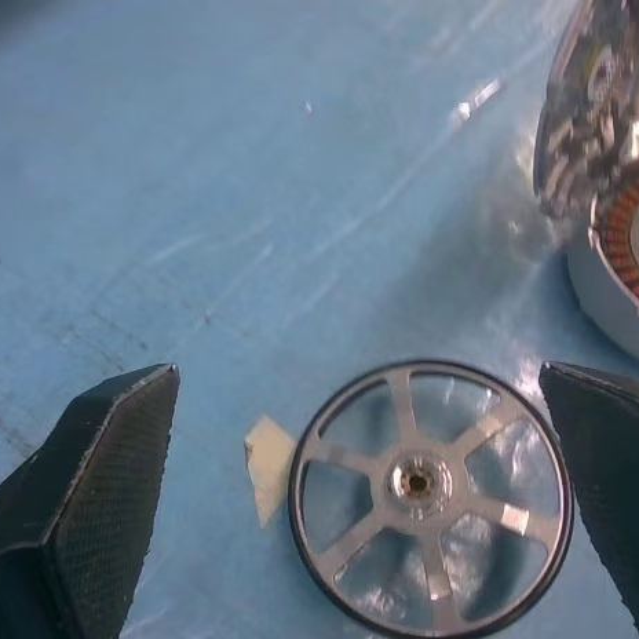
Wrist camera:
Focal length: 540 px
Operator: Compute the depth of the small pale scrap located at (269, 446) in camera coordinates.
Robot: 190 millimeters.
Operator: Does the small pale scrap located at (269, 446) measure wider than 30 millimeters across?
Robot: No.
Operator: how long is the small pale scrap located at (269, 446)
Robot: 34 millimeters.
